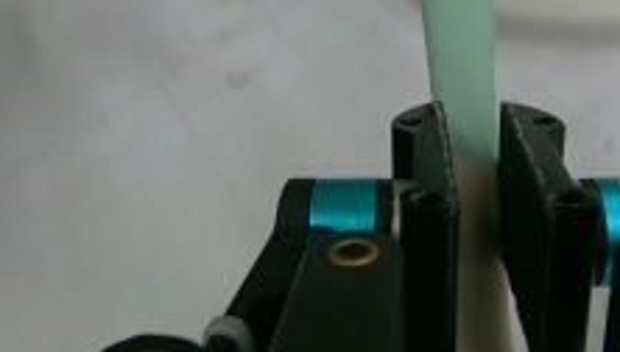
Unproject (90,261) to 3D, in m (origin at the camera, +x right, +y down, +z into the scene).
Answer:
(-0.065, 0.025, 0.201)

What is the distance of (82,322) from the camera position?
0.189m

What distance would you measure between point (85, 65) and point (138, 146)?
5.9 centimetres

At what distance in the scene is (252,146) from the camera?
20.6 cm

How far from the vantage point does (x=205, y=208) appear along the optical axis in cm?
19.8

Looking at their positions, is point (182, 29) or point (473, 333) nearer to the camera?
point (473, 333)

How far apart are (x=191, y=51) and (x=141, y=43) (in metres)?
0.026

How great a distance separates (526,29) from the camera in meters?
0.190

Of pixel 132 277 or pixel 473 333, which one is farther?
pixel 132 277

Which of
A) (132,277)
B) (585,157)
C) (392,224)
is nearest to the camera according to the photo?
(392,224)

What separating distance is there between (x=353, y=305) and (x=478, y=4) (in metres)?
0.072

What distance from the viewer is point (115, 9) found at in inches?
10.91

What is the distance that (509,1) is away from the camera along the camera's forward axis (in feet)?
0.627

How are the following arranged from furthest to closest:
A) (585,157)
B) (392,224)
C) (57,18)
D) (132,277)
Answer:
(57,18) > (132,277) > (585,157) > (392,224)

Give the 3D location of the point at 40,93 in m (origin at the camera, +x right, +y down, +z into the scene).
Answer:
(-0.104, -0.033, 0.258)

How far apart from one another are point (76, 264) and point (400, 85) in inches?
4.55

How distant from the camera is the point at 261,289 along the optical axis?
0.073 meters

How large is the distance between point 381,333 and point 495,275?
46 mm

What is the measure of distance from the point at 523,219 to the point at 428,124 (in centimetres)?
2.2

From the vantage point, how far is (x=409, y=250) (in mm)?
74

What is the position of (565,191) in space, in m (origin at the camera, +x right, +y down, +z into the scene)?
(0.033, 0.002, 0.074)

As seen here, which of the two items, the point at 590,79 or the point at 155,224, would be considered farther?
the point at 155,224

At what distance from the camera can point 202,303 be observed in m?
0.179
